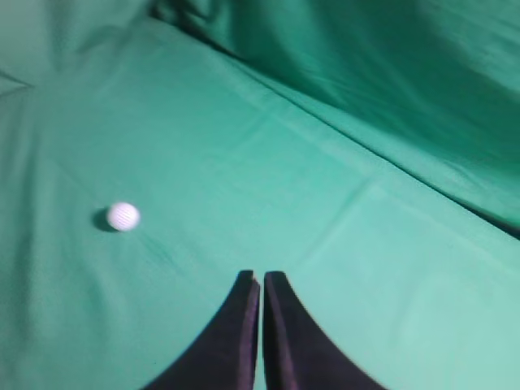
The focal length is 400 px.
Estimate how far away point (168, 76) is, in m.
0.80
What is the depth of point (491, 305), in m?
0.56
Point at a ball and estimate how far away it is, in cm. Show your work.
Position in the image: (123, 217)
Edge pixels: (123, 202), (123, 231)
Apparent size = 231 - 202 = 29 px
True size ~ 4.1 cm
Depth = focal length * true size / apparent size = 400 * 4.1 / 29 = 56.6 cm
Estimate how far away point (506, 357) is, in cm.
51.7
